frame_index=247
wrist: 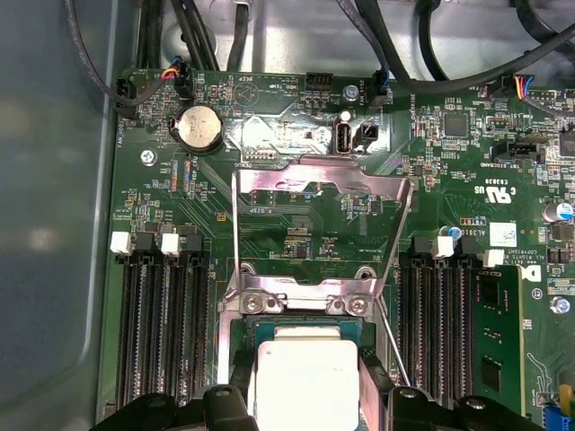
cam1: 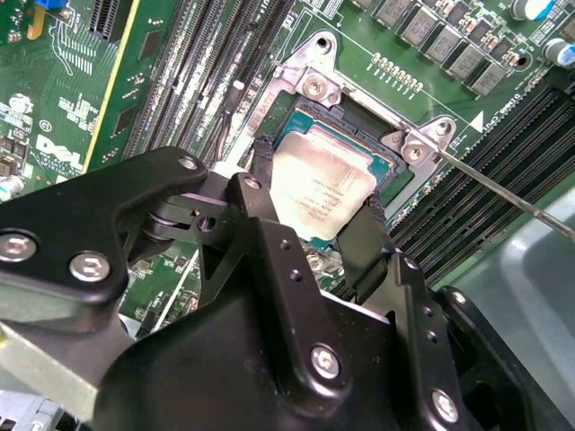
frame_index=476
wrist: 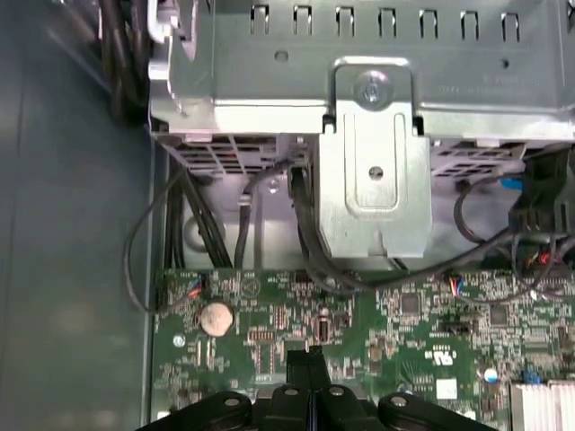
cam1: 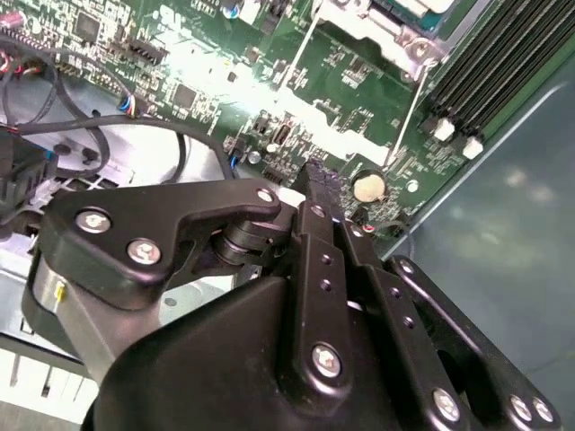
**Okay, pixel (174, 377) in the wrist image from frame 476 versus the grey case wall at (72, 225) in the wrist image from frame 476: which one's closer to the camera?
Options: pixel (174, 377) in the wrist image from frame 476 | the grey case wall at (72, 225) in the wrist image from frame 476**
the grey case wall at (72, 225) in the wrist image from frame 476

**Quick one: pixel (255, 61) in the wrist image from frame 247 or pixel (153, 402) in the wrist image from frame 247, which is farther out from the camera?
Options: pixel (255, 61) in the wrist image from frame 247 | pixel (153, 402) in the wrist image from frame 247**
pixel (255, 61) in the wrist image from frame 247

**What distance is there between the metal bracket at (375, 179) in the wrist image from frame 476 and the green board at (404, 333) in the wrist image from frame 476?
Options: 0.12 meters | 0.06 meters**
0.12 meters

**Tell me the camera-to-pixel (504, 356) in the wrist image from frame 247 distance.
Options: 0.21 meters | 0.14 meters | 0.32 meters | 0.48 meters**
0.14 meters

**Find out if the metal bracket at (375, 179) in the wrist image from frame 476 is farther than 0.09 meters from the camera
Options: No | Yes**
Yes

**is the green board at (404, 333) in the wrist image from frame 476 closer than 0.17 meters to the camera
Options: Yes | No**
No

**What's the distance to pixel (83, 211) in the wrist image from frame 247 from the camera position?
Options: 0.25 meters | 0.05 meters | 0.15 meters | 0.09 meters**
0.15 meters

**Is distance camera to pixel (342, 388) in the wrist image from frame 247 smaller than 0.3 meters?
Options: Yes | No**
Yes

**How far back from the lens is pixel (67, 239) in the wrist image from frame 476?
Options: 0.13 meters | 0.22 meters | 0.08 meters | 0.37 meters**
0.13 meters

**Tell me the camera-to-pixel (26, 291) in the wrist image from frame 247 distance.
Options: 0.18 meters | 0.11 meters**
0.11 meters

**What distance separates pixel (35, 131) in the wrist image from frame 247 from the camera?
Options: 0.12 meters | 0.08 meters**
0.12 meters

